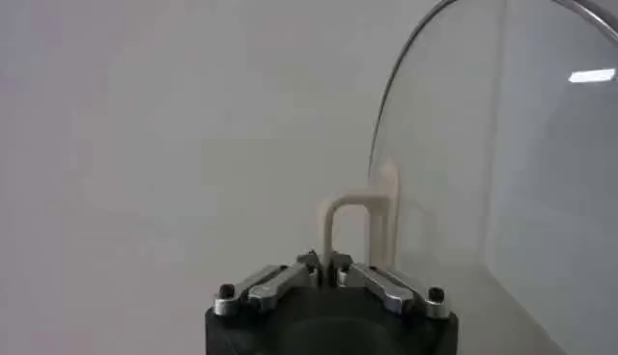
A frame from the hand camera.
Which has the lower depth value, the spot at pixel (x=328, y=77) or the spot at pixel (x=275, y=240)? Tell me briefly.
The spot at pixel (x=328, y=77), by the look of it.
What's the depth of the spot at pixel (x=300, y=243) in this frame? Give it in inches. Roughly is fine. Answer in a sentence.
It's about 25 in away.
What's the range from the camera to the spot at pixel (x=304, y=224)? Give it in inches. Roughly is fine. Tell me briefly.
Approximately 24 in.
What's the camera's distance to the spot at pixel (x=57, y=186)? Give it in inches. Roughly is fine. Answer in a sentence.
It's roughly 25 in from the lens.
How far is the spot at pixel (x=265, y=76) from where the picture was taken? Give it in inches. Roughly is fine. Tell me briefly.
Close to 22 in.
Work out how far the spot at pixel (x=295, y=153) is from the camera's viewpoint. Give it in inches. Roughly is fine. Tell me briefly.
Approximately 23 in.
